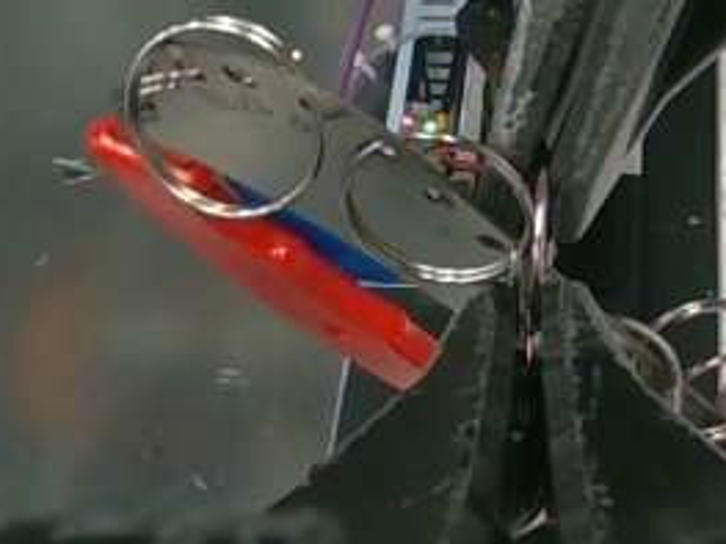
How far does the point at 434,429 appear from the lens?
0.322 ft

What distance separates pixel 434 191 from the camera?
0.496 feet

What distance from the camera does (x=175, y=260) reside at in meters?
0.572

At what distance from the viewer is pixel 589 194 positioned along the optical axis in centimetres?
13.9

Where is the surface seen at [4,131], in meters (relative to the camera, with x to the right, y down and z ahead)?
(-0.177, -0.072, 0.626)

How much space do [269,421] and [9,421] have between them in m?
0.114

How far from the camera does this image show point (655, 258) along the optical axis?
53.6cm

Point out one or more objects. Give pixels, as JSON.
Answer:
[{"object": "red tag", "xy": [266, 244]}]

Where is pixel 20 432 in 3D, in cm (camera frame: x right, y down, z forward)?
(-14.4, 6.7, 54.5)

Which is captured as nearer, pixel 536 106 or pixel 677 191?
pixel 536 106

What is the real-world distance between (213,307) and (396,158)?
41.2 cm

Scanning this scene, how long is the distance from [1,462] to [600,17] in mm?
457

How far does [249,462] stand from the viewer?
0.521 m

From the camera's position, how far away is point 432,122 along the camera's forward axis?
1.930 ft

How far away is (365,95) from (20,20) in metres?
0.197

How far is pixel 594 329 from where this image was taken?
123 mm

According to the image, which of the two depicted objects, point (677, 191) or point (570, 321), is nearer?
point (570, 321)
